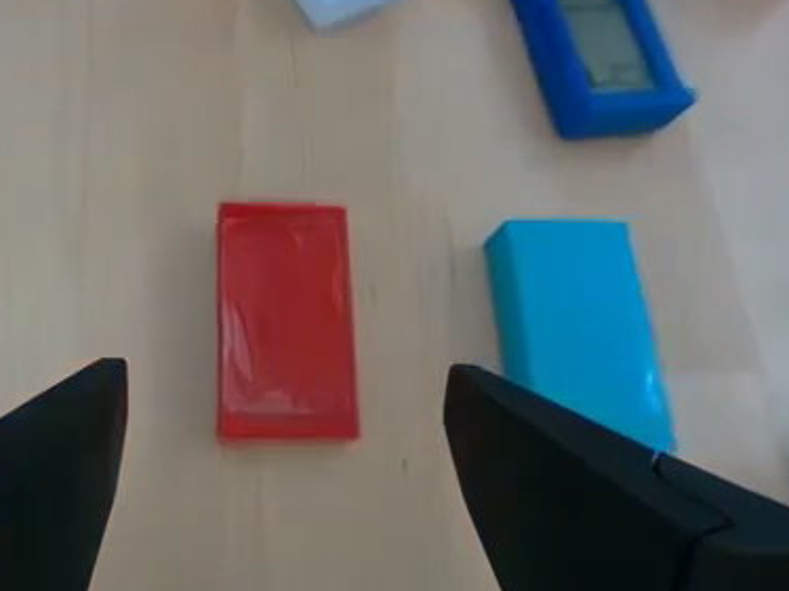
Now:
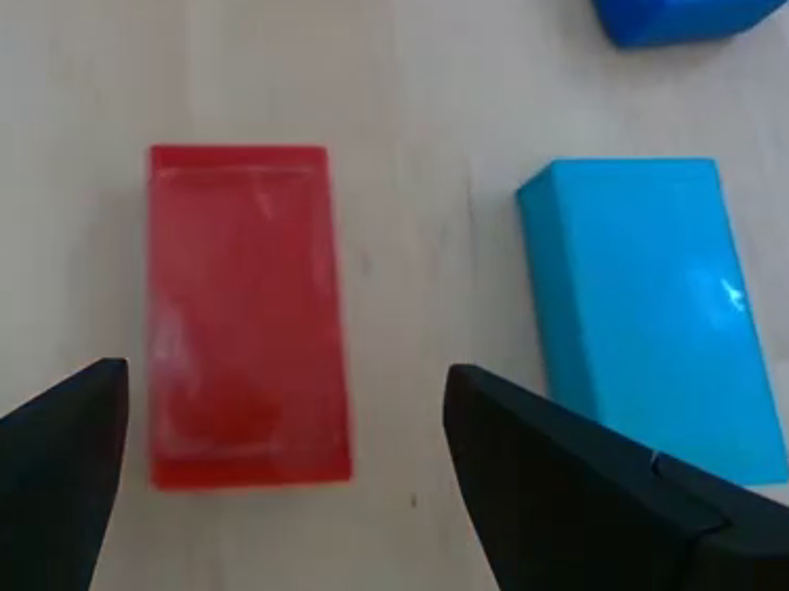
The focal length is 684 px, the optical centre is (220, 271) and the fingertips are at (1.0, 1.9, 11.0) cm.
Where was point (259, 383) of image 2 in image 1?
[294, 369]
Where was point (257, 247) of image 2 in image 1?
[294, 276]
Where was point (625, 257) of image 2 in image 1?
[559, 291]
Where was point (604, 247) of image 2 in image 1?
[544, 283]
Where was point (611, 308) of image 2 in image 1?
[548, 326]
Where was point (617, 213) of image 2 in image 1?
[553, 259]
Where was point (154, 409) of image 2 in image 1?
[220, 382]
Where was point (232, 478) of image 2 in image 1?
[273, 433]
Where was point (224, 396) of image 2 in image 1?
[269, 376]
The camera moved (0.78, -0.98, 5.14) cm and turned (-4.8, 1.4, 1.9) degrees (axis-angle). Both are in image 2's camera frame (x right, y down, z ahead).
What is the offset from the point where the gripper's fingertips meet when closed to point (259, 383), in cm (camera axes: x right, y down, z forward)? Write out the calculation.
In image 1: (294, 369)
Lens distortion: small
With the camera's turn undone = (294, 369) rotated by (4.8, -1.4, -1.9) degrees = (279, 309)
Parallax in y = 309 - 383 = -74 px
Pixels from centre = 309 - 271 = 38 px
Depth = (focal length * move down - pixels from centre * move ahead) / parallax = (684 * (-0.98) - 38 * 5.14) / (-74) = (-670.32 - 195.32) / (-74) = -865.64 / (-74) = 11.7 cm
Right of the camera = (x - centre x) * depth / focal length = (259 - 220) * 11.7 / 684 = 0.7 cm
Down from the camera = (y - centre y) * depth / focal length = (383 - 271) * 11.7 / 684 = 1.9 cm
Offset = (right, down, depth) - fingertips = (0.7, 1.9, 11.7) - (1.0, 1.9, 11.0) = (-0.3, 0.0, 0.7) cm
Would the fingertips close on that exact spot? maybe
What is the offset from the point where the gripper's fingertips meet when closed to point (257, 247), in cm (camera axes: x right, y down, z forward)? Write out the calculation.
In image 1: (294, 276)
Lens distortion: small
With the camera's turn undone = (294, 276) rotated by (4.8, -1.4, -1.9) degrees = (276, 216)
Parallax in y = 216 - 247 = -31 px
Pixels from centre = 216 - 271 = -55 px
Depth = (focal length * move down - pixels from centre * move ahead) / parallax = (684 * (-0.98) - (-55) * 5.14) / (-31) = (-670.32 - (-282.7)) / (-31) = -387.62 / (-31) = 12.5 cm
Right of the camera = (x - centre x) * depth / focal length = (257 - 220) * 12.5 / 684 = 0.7 cm
Down from the camera = (y - centre y) * depth / focal length = (247 - 271) * 12.5 / 684 = -0.4 cm
Offset = (right, down, depth) - fingertips = (0.7, -0.4, 12.5) - (1.0, 1.9, 11.0) = (-0.3, -2.3, 1.5) cm
Would the fingertips close on that exact spot? no
